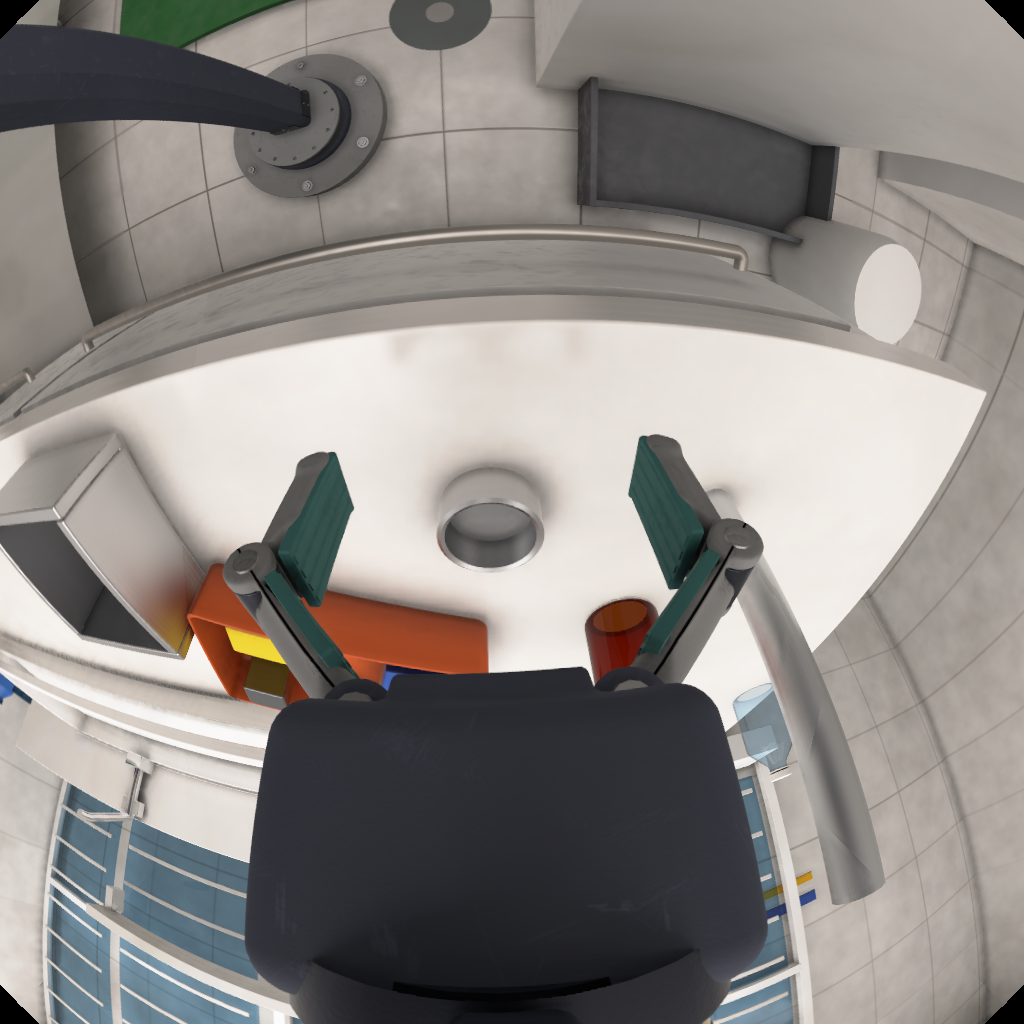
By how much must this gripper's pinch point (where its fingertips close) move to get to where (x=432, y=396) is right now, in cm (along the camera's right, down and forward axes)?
(-2.9, -3.9, 5.1)

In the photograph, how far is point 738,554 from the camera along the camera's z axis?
8.9 centimetres

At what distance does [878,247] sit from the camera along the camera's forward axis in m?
0.495

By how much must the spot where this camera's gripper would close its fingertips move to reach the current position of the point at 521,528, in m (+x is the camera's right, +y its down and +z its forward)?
(0.013, 0.023, 0.107)

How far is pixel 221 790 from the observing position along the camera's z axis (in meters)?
0.638

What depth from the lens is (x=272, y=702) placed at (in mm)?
292

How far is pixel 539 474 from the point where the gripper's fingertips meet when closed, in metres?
0.088

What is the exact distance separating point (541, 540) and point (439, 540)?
53 mm

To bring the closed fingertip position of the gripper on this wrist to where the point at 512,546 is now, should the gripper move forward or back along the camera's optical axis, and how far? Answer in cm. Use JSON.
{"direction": "forward", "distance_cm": 10.5}

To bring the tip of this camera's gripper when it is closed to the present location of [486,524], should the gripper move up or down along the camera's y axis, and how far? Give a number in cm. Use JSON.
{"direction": "down", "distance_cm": 2.1}

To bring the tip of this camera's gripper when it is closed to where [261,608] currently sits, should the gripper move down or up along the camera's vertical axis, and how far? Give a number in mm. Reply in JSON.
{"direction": "down", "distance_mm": 37}

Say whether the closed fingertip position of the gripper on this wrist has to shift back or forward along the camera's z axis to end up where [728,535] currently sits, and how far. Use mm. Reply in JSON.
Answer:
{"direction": "back", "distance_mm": 43}

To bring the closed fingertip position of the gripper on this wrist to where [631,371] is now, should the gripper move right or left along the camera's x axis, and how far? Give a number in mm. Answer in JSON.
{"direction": "right", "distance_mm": 63}

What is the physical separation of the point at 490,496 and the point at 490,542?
0.055 m

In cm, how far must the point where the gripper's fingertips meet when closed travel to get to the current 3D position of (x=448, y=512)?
7.3

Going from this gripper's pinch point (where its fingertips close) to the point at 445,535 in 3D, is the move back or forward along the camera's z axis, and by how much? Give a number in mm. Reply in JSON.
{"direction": "forward", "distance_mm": 85}

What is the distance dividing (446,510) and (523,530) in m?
0.055

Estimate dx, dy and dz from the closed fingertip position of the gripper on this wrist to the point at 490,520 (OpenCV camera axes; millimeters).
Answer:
(-4, 18, 102)

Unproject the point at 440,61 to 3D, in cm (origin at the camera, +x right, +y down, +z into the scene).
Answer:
(-15.1, -95.1, 50.7)

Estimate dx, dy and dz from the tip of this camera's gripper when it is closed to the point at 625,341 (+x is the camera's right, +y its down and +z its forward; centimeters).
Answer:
(5.8, -6.2, 3.6)
